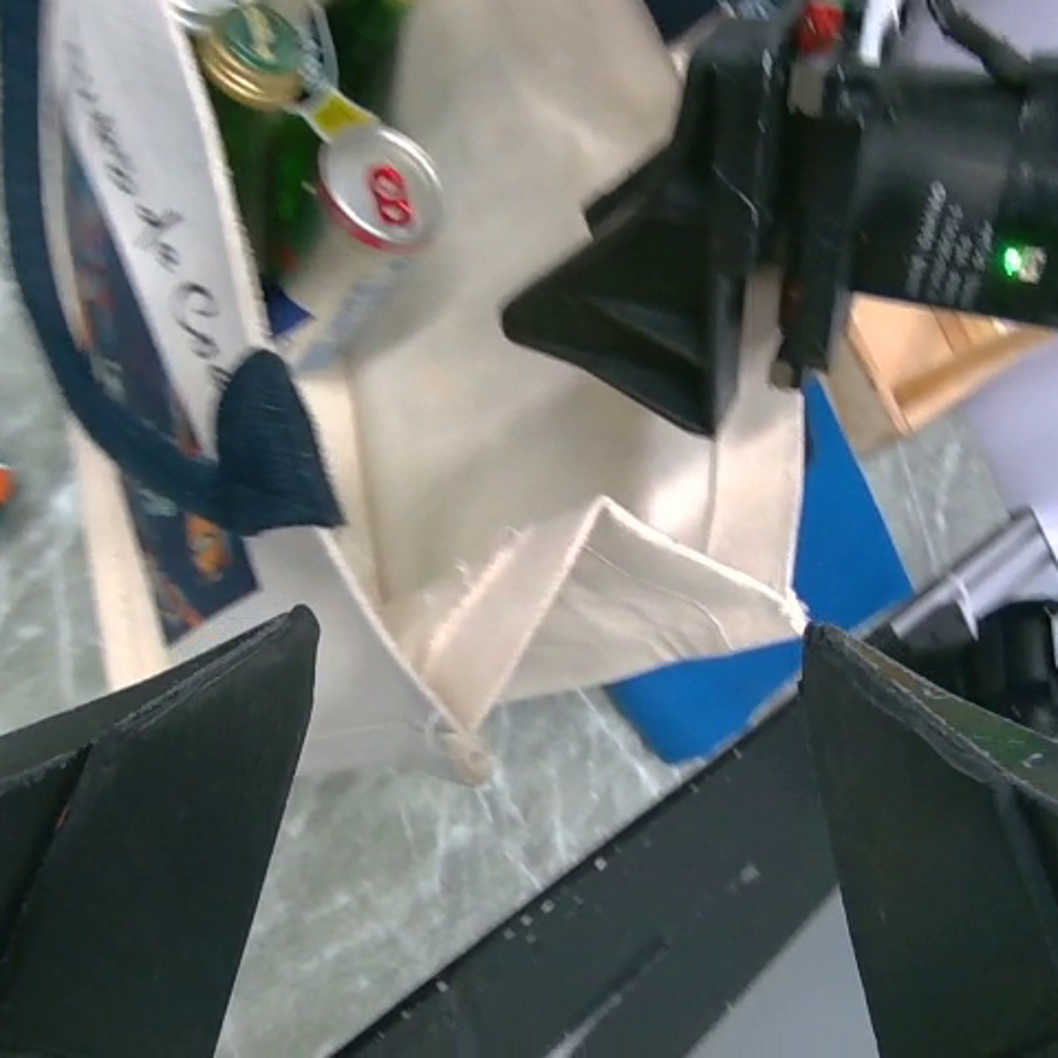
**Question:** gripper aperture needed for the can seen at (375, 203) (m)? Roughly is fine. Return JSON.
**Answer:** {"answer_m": 0.04}

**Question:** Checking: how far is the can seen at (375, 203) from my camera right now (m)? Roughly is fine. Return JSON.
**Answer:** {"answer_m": 0.33}

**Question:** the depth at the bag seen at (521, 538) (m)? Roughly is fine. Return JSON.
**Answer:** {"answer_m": 0.21}

